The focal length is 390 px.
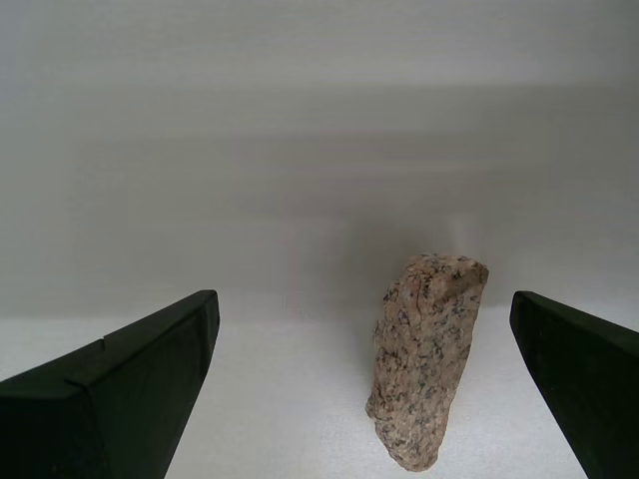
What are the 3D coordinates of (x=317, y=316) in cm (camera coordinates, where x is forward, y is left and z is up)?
(13.4, 0.3, -2.5)

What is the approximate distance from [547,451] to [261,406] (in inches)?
4.04

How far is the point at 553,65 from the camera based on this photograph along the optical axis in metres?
0.132

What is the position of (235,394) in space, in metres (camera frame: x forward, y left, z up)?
(0.135, 0.031, -0.052)

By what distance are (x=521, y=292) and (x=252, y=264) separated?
8.3 centimetres

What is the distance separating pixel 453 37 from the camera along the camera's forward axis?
131mm

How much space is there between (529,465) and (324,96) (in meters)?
0.148

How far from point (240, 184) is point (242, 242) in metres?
0.020

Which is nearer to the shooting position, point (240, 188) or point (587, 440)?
point (587, 440)

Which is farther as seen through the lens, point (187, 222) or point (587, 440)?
point (187, 222)

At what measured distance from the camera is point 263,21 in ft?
0.429

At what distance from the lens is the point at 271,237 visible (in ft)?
0.437

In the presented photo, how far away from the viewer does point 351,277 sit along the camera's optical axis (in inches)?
5.27

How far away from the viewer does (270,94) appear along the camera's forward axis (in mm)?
131

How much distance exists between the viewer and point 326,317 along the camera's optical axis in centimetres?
13.4

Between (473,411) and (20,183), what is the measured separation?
174 mm

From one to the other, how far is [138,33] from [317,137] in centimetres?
6.9

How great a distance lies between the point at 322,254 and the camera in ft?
0.438

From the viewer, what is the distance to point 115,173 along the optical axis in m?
0.130

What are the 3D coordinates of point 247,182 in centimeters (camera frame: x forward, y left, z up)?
(13.2, 2.7, 2.1)

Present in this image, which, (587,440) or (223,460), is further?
(223,460)
